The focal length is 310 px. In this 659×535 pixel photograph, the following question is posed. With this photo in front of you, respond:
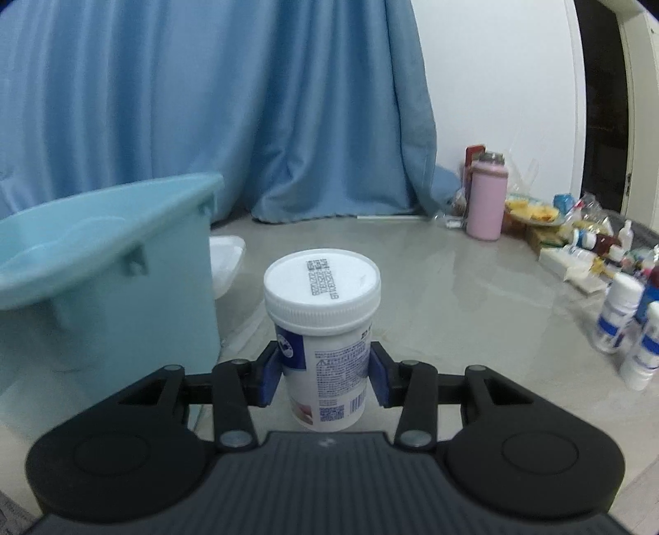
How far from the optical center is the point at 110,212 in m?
0.250

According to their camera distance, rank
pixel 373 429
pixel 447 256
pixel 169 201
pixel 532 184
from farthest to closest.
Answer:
pixel 532 184 > pixel 447 256 > pixel 373 429 > pixel 169 201

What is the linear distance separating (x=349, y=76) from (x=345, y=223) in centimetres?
36.6

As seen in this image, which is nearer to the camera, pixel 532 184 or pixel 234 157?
pixel 234 157

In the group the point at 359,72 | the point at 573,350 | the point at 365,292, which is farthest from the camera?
the point at 359,72

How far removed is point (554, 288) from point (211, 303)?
49.2 cm

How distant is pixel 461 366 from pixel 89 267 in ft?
0.974

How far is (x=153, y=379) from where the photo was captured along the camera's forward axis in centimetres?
8.1

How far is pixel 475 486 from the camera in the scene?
4.0 cm

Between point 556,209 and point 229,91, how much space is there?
31.79 inches

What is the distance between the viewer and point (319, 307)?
0.101 m

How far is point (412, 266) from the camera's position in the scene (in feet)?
1.584

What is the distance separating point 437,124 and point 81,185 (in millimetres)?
1023

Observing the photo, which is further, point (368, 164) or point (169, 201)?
point (368, 164)

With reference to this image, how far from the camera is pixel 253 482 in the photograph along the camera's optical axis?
0.043 metres

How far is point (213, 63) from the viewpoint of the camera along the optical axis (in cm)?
54.3

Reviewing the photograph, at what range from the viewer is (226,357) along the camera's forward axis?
0.943 feet

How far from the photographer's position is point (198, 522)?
32 mm

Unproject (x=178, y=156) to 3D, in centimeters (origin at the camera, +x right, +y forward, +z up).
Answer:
(-36.5, 62.9, 29.4)

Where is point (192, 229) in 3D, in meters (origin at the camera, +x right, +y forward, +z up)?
(-0.094, 0.193, 0.034)

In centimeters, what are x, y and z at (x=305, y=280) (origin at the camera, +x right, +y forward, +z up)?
(-0.9, 11.4, -0.1)

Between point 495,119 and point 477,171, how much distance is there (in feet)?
1.099
